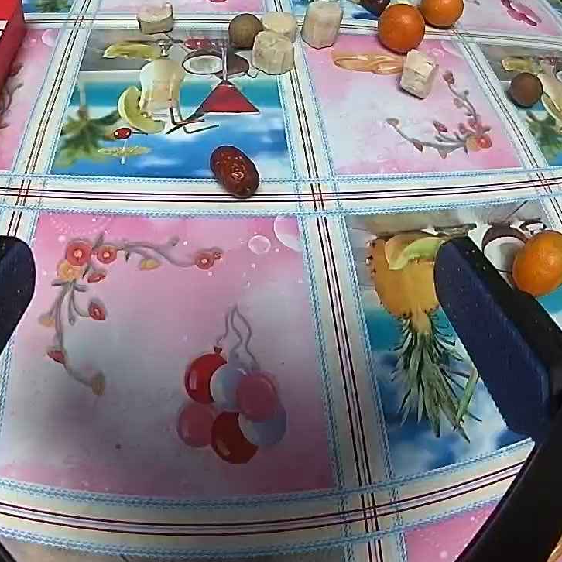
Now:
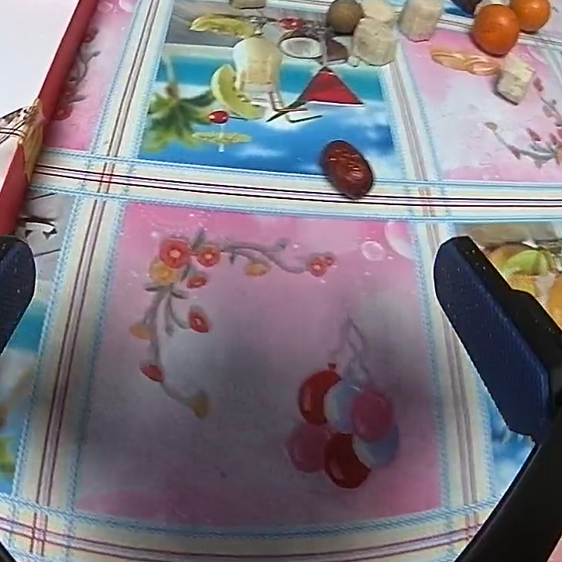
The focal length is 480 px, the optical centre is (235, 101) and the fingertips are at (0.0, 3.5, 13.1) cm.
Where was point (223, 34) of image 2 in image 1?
[132, 59]
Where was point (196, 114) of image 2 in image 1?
[102, 132]
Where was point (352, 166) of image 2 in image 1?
[235, 168]
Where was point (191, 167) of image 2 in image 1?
[96, 179]
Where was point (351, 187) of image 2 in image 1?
[235, 187]
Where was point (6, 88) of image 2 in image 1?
out of view
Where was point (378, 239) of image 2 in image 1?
[265, 234]
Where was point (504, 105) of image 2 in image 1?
[408, 101]
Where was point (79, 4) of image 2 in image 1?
[0, 42]
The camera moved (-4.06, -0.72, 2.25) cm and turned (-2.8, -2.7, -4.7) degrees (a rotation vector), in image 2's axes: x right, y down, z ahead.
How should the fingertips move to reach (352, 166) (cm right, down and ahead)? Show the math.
Same point in image 1: (235, 168)
Lens distortion: small
With the camera's turn undone = (235, 168) rotated by (2.8, 2.7, 4.7) degrees = (253, 145)
Shift in x = 253 − 352 = -99 px
Pixels from centre = 253 − 235 = 18 px
Depth = (focal length × move right − pixels from centre × move ahead) / shift = (480 × (-4.06) − 18 × 2.25) / (-99) = (-1948.8 − 40.5) / (-99) = -1989.3 / (-99) = 20.1 cm
Right of the camera ≈ 5.1 cm
Down from the camera ≈ 2.8 cm
From the fingertips = (right, down, depth) − fingertips = (5.1, 2.8, 20.1) − (0.0, 3.5, 13.1) = (5.1, -0.7, 7.0) cm
Between the fingers? no
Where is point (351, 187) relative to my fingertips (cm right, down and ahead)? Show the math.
Same point in image 1: (235, 187)
Lens distortion: small
With the camera's turn undone = (235, 187) rotated by (2.8, 2.7, 4.7) degrees = (251, 164)
Shift in x = 251 − 351 = -100 px
Pixels from centre = 251 − 235 = 16 px
Depth = (focal length × move right − pixels from centre × move ahead) / shift = (480 × (-4.06) − 16 × 2.25) / (-100) = (-1948.8 − 36) / (-100) = -1984.8 / (-100) = 19.8 cm
Right of the camera ≈ 5.0 cm
Down from the camera ≈ 3.7 cm
From the fingertips = (right, down, depth) − fingertips = (5.0, 3.7, 19.8) − (0.0, 3.5, 13.1) = (5.0, 0.2, 6.7) cm
Between the fingers? no
